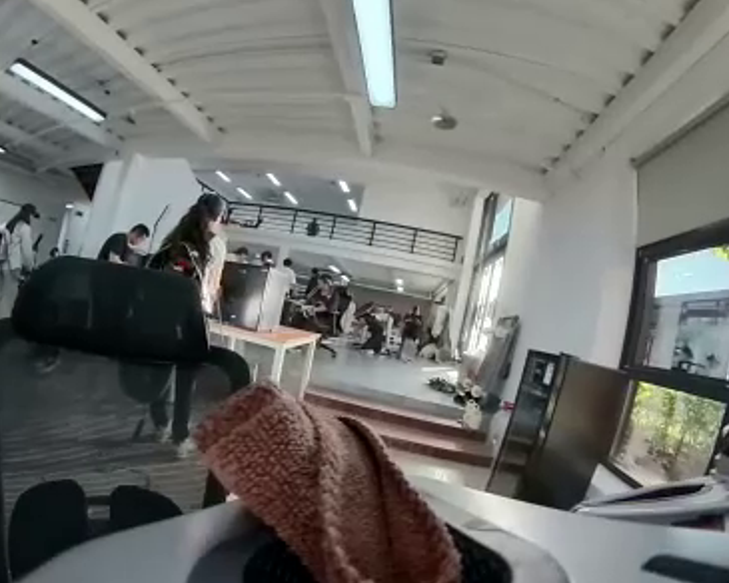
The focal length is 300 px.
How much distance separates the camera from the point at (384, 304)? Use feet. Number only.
16.7
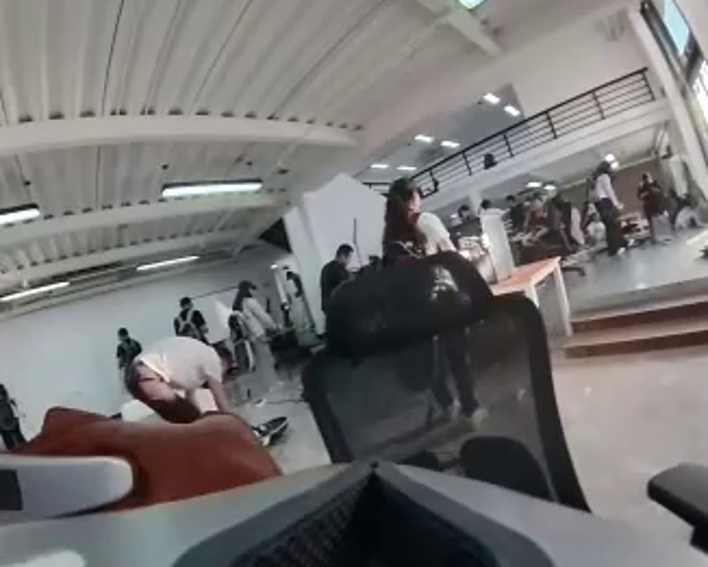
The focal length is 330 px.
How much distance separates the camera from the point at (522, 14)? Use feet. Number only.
7.5
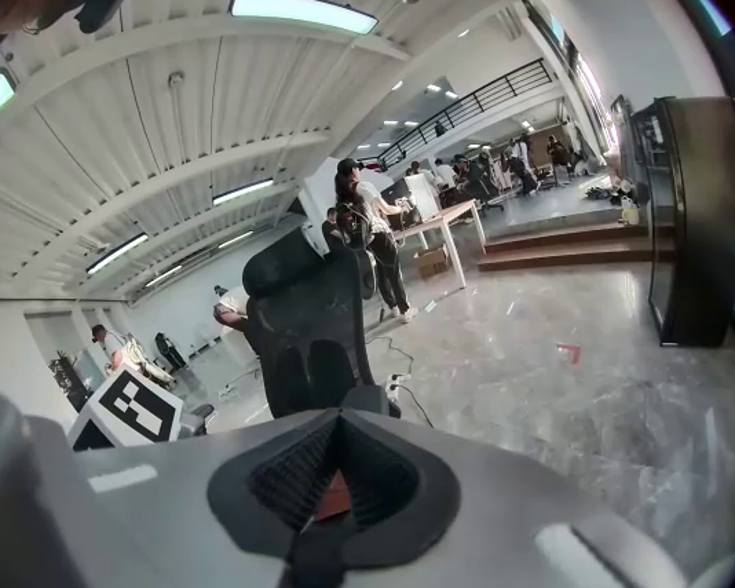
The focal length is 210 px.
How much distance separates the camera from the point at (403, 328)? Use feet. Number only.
6.4
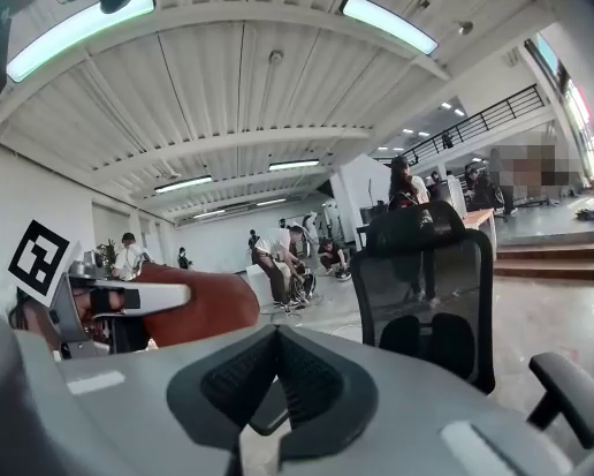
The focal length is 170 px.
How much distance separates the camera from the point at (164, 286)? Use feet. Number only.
0.5
